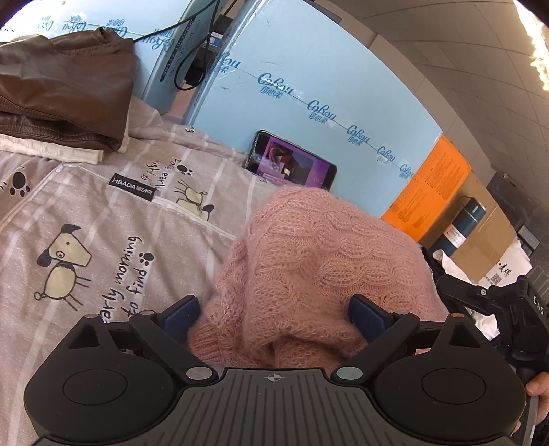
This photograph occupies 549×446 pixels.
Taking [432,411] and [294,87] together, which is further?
[294,87]

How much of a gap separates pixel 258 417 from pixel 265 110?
1.211 ft

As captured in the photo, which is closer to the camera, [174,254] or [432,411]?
[432,411]

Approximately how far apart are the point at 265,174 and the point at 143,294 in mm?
281

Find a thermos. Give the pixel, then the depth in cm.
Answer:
(460,223), 58.2 cm

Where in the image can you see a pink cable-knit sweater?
[319, 261]

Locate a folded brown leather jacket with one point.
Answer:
[65, 93]

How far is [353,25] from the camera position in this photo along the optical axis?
289.0 centimetres

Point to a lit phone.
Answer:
(292, 165)

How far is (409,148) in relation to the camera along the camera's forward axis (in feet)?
1.516

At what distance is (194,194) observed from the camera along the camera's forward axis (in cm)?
25.0

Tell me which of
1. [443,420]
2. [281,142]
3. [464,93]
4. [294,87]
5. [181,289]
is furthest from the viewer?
[464,93]

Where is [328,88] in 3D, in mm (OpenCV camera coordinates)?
(82, -226, 340)

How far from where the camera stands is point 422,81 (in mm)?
3396

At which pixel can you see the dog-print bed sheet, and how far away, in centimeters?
(86, 240), 13.7 centimeters

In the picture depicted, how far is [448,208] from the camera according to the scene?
617mm

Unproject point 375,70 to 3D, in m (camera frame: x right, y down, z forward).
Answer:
(0.164, -0.271, 0.333)

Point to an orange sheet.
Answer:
(429, 189)

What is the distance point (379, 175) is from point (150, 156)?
424mm

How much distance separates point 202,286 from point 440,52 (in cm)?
395.7

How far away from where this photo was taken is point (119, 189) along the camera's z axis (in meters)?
0.190

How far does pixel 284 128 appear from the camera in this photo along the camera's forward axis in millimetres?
367

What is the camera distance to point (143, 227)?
6.97 inches
